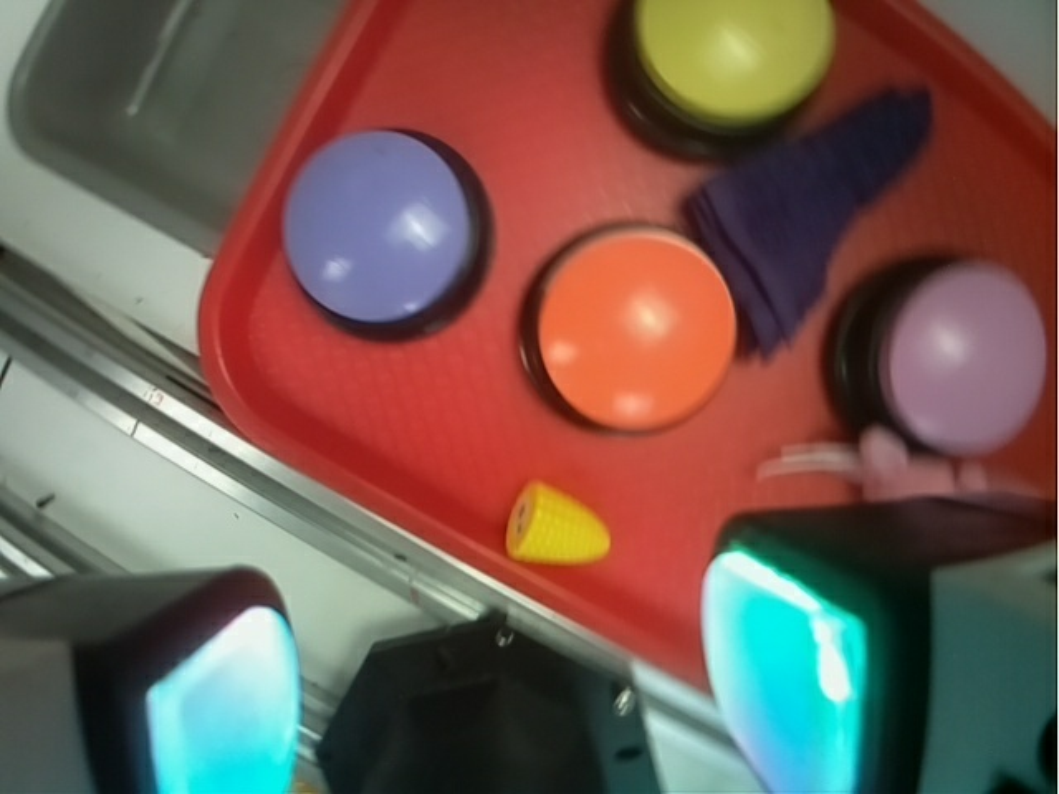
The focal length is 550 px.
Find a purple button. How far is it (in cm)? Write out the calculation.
Location: (381, 227)
Opposite edges: (283, 234), (488, 234)
Apparent size = 488 − 283 = 205 px
Actual size ≈ 8.0 cm
Distance from the camera = focal length × actual size / apparent size = 550 × 8.0 / 205 = 21.5 cm
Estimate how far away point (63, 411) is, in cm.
25.2
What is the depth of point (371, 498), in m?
0.236
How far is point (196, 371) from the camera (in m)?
0.251
